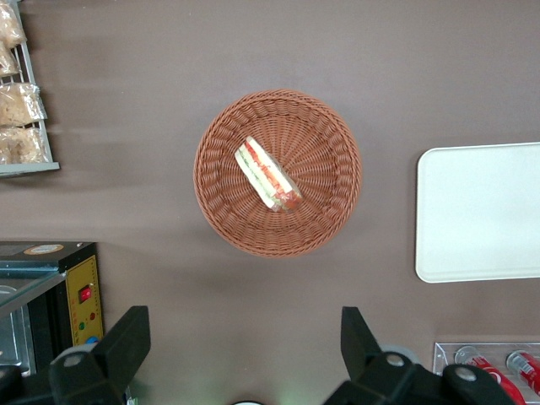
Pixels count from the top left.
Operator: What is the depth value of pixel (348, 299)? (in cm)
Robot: 66.6
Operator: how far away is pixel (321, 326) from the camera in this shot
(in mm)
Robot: 677
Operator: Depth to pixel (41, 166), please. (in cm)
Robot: 57.2
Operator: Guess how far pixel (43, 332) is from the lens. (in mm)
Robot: 533
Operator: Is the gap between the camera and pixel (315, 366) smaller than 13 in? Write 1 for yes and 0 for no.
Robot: 0
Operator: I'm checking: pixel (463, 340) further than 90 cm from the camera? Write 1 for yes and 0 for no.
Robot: 0
